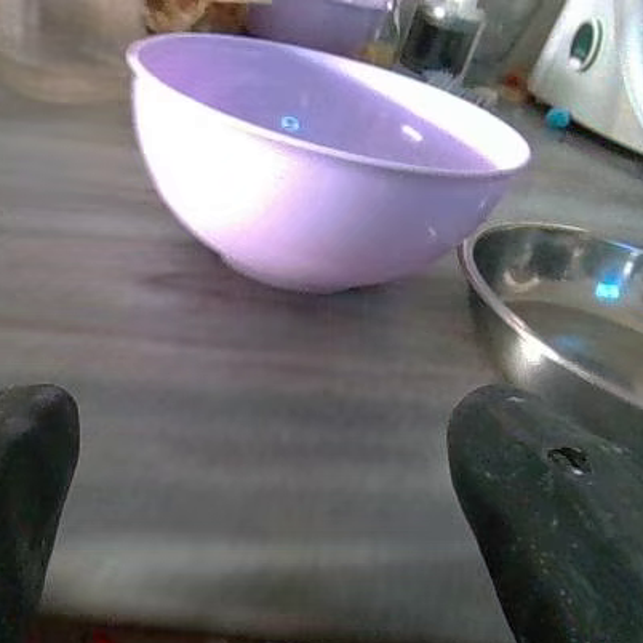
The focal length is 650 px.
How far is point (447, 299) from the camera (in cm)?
25.0
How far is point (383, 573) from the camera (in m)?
0.149
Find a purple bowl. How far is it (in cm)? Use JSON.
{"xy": [317, 178], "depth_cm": 18.3}
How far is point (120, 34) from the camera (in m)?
0.360
